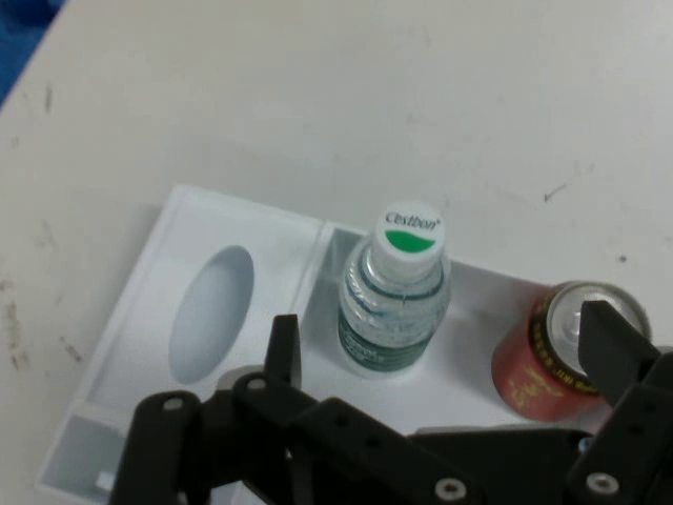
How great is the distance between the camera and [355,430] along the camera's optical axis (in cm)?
11.0

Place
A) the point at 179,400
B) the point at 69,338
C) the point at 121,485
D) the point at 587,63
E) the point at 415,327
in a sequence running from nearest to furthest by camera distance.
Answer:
the point at 121,485 → the point at 179,400 → the point at 415,327 → the point at 69,338 → the point at 587,63

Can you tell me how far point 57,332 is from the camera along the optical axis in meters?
0.448

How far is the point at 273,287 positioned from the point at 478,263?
12.6 centimetres

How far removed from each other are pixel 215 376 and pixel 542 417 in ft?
0.656

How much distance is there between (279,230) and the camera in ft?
1.303

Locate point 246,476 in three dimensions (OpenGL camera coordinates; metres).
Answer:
(-0.019, -0.048, -0.137)

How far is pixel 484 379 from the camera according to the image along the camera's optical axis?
429mm

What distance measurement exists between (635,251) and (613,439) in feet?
1.353

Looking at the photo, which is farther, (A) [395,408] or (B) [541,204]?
(B) [541,204]

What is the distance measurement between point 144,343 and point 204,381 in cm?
4.3

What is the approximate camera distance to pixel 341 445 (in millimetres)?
107

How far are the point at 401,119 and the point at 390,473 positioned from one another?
1.480 ft

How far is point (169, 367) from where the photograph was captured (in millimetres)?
365

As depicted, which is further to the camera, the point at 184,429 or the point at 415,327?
the point at 415,327

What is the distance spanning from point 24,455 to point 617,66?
0.543 metres

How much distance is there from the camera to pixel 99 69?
1.779 feet

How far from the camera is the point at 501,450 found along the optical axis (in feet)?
0.371

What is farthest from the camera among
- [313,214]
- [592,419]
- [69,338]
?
[313,214]

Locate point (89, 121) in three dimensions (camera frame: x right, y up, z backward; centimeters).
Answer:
(-20.1, 10.6, -52.1)

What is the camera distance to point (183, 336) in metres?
0.378

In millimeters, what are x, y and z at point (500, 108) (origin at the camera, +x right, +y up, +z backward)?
(134, 118, -527)

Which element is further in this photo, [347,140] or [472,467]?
[347,140]
